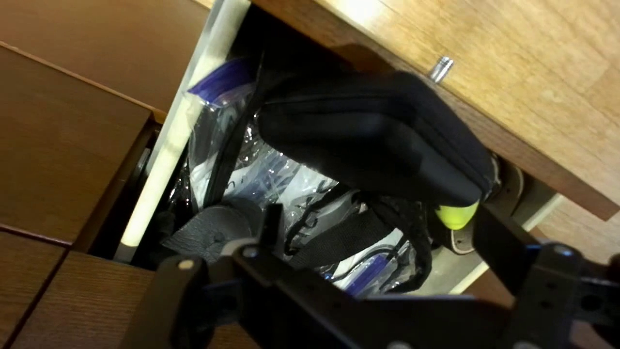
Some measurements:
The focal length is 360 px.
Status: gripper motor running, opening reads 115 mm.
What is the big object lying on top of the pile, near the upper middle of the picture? A black zip-up case
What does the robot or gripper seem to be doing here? It seems to be reaching into an open drawer, perhaps to pick something up or put it away.
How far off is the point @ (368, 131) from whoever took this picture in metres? 0.174 meters
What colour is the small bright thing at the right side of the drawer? It is yellow-green.
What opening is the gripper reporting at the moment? 115 mm
